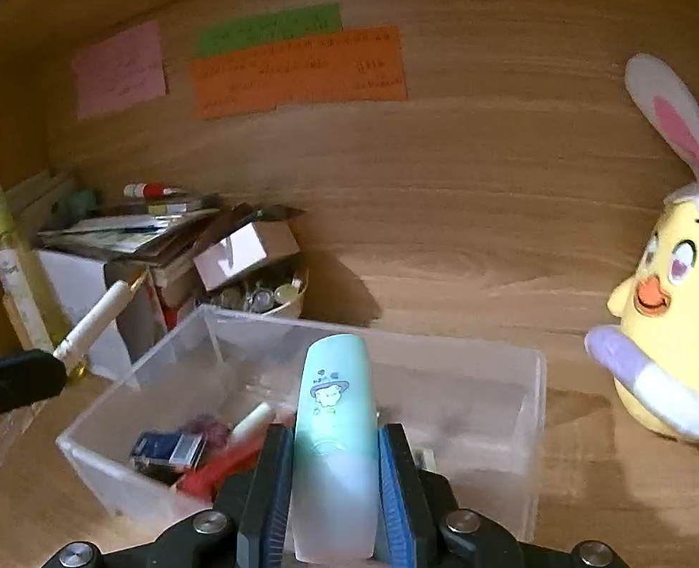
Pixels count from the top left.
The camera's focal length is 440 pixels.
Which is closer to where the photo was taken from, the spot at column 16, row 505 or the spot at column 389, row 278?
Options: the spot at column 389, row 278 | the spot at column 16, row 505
the spot at column 16, row 505
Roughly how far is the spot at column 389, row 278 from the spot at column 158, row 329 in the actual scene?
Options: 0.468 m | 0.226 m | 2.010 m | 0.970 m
0.226 m
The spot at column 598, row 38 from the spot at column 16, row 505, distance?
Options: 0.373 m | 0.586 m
0.586 m
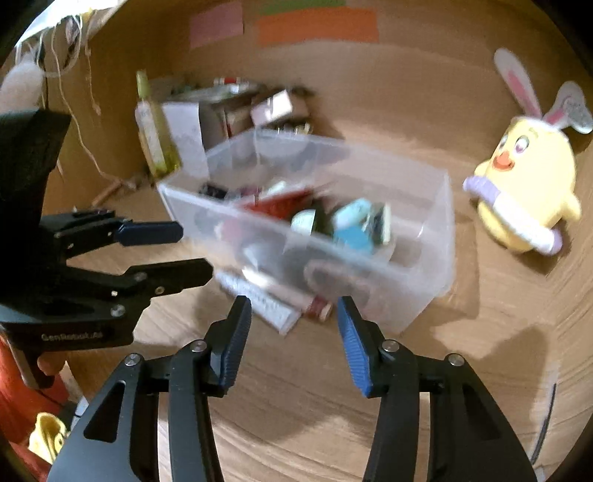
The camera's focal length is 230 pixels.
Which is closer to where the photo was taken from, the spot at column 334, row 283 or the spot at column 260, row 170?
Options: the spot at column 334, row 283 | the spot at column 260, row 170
the spot at column 334, row 283
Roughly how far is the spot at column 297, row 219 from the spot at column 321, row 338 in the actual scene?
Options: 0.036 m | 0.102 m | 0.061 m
0.102 m
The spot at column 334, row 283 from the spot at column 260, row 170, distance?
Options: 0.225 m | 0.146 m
0.225 m
